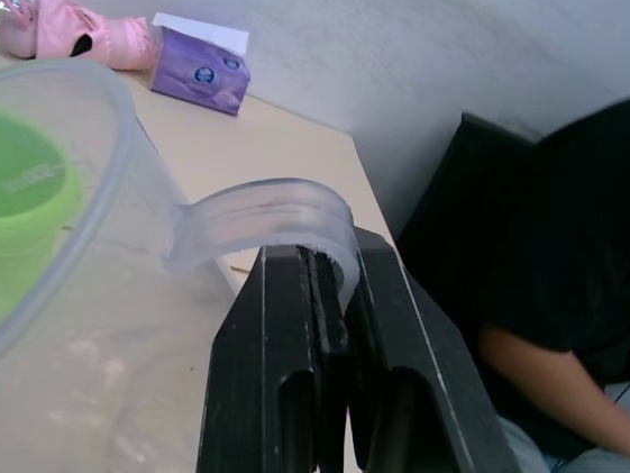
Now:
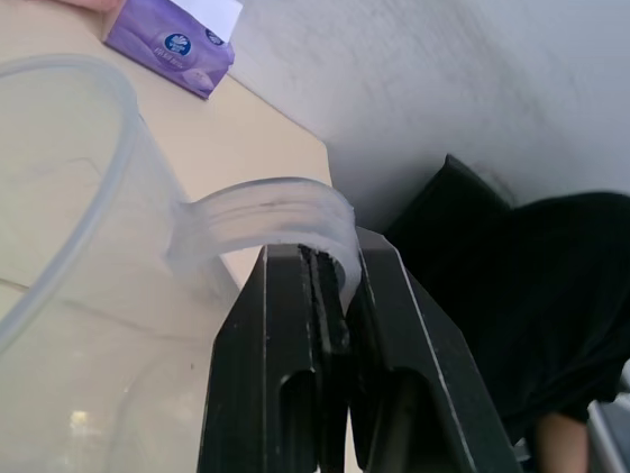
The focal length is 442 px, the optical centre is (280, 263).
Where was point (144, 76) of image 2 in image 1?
[184, 107]
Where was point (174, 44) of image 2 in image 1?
[202, 76]
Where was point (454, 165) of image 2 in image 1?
[470, 121]
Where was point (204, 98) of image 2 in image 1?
[235, 114]
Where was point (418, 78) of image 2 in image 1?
[415, 54]
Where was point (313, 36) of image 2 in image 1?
[313, 45]
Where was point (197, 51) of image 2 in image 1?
[220, 76]
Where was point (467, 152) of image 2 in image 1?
[484, 108]
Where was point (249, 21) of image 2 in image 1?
[258, 48]
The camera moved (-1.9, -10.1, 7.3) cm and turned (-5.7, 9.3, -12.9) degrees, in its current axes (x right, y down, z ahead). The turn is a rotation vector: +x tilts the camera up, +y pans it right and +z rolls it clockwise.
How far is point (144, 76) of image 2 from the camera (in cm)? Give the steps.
Same point in image 1: (184, 107)
Lens distortion: small
Without the rotation = (184, 107) rotated by (5.7, -9.3, 12.9) degrees = (147, 20)
Shift in y = 20 - 76 = -56 px
Pixels from centre = 20 - 263 = -243 px
Depth = (focal length * move down - pixels from centre * move ahead) / shift = (442 * (-10.1) - (-243) * 7.3) / (-56) = (-4464.2 - (-1773.9)) / (-56) = -2690.3 / (-56) = 48.0 cm
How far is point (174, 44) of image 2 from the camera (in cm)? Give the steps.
Same point in image 1: (202, 76)
Lens distortion: small
Without the rotation = (202, 76) rotated by (5.7, -9.3, 12.9) degrees = (173, -9)
Shift in y = -9 - 44 = -53 px
Pixels from centre = -9 - 263 = -272 px
Depth = (focal length * move down - pixels from centre * move ahead) / shift = (442 * (-10.1) - (-272) * 7.3) / (-53) = (-4464.2 - (-1985.6)) / (-53) = -2478.6 / (-53) = 46.8 cm
